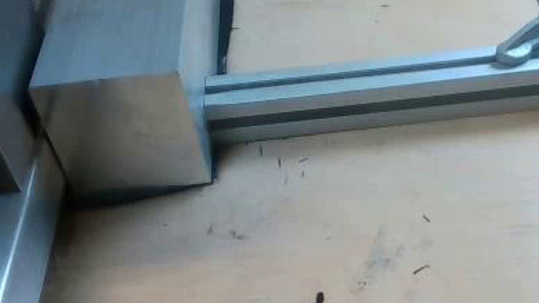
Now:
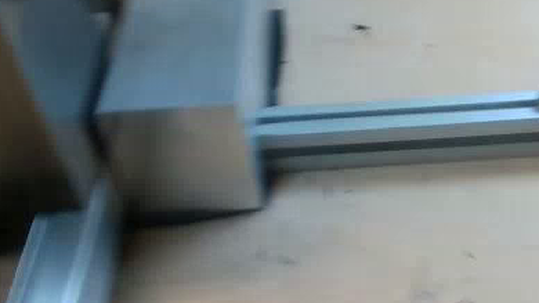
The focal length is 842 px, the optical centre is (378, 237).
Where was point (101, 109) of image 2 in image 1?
[34, 84]
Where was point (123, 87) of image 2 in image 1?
[57, 59]
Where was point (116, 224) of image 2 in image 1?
[56, 205]
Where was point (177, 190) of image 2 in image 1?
[120, 166]
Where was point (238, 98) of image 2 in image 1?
[183, 67]
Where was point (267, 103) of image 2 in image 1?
[215, 71]
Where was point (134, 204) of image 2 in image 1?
[72, 184]
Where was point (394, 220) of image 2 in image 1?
[350, 188]
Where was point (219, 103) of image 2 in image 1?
[157, 71]
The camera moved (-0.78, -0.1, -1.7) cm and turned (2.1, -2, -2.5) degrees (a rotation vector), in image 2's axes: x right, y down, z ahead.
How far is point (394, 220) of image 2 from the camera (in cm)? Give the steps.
Same point in image 1: (350, 188)
Lens distortion: small
With the camera's turn undone = (350, 188) rotated by (-2.1, 2, 2.5) degrees = (381, 218)
Disparity in x = 381 - 394 = -13 px
Pixels from centre = 381 - 378 = 3 px
Depth = (focal length · move right - pixels from centre · move ahead) / disparity = (842 · (-0.78) - 3 · (-1.7)) / (-13) = (-656.76 - (-5.1)) / (-13) = -651.66 / (-13) = 50.1 cm
